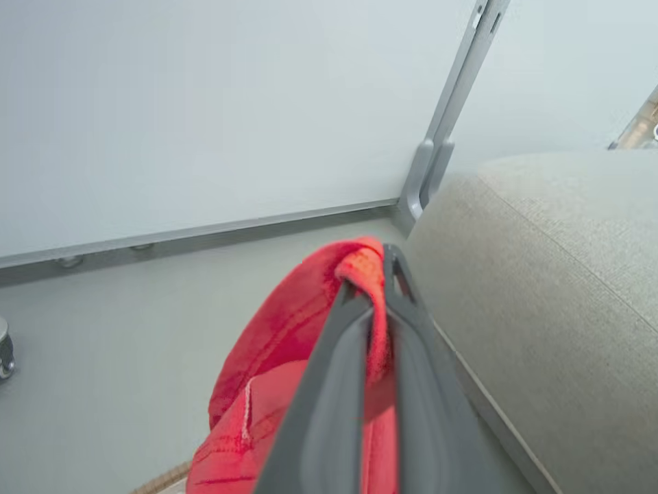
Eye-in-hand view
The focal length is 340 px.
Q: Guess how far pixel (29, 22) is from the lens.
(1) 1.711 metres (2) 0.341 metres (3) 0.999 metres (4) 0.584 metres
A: 2
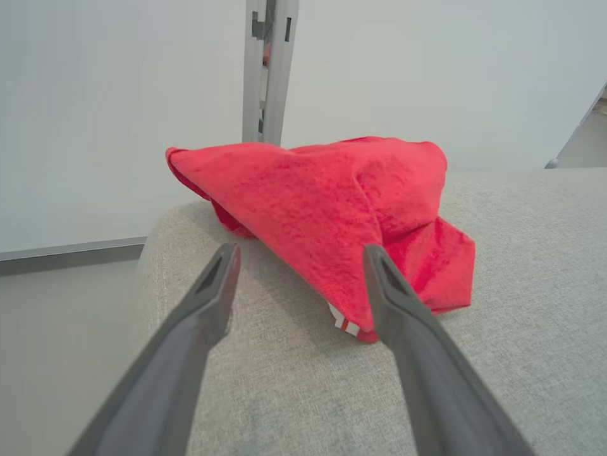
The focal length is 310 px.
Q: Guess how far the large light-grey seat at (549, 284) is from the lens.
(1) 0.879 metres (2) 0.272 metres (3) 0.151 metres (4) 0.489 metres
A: 2
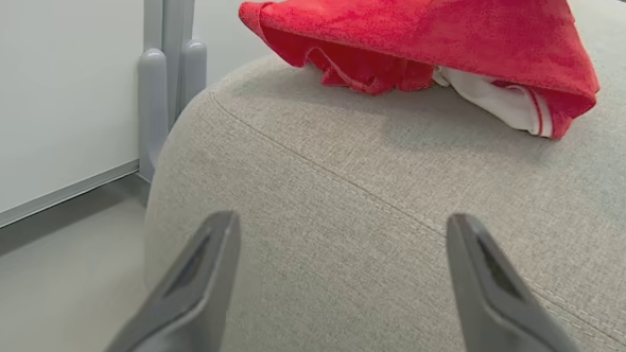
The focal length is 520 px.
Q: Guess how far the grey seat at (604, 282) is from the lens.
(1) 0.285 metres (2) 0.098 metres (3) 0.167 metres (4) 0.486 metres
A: 1
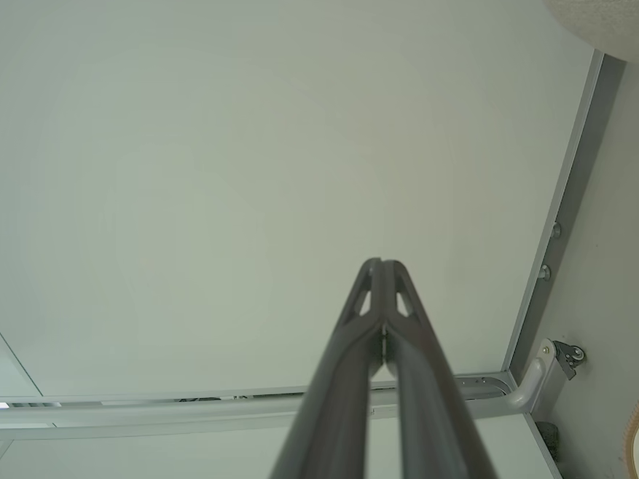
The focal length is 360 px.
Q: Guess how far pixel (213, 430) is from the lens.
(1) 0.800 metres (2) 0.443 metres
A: 1
